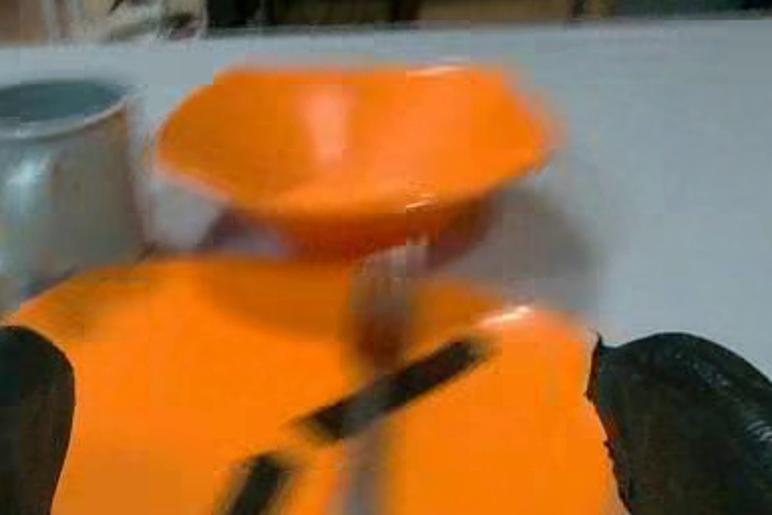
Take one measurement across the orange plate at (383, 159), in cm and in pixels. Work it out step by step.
Real size ≈ 16.2 cm
Opposite edges: (164, 162), (545, 157)
Apparent size = √((545 - 164)² + (162 - 157)²) = 381 px
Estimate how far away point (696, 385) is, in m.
0.081
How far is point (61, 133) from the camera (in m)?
0.339
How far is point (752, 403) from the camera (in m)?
0.075
